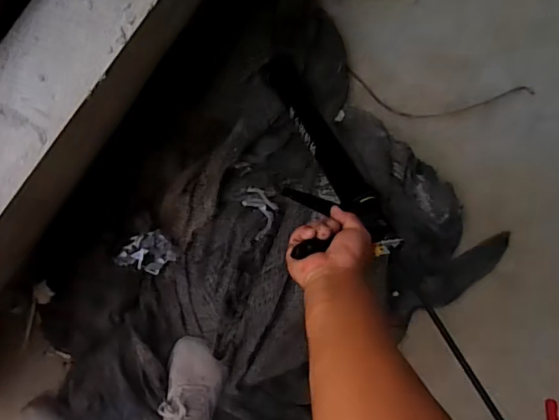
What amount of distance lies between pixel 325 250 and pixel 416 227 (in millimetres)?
577

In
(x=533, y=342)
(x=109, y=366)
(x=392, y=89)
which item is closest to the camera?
(x=109, y=366)

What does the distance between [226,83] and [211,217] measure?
0.836ft

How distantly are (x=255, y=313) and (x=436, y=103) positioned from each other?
0.592 meters

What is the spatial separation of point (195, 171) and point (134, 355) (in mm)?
381

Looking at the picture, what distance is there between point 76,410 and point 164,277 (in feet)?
1.091

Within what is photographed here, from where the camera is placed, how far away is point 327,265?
582 mm

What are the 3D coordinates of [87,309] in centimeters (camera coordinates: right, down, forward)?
(-37.5, 19.5, 96.4)

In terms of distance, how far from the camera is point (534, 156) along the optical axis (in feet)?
3.950

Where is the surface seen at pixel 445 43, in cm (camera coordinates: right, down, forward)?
(37.1, -37.3, 113.3)

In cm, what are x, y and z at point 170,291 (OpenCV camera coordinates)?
(-21.7, 16.1, 98.2)

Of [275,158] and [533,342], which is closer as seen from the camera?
[275,158]

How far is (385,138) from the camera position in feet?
3.506

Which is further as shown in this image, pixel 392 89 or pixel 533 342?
pixel 533 342

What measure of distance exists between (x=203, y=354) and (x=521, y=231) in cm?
81.8

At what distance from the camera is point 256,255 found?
960 millimetres

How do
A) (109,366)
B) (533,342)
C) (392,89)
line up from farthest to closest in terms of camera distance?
1. (533,342)
2. (392,89)
3. (109,366)

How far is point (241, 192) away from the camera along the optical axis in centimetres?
98.9

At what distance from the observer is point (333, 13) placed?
1047 mm

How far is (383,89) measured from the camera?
1078 mm

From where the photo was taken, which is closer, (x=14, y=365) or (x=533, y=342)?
(x=14, y=365)

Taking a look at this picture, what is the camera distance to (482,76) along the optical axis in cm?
109.7

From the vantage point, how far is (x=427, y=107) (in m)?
1.093
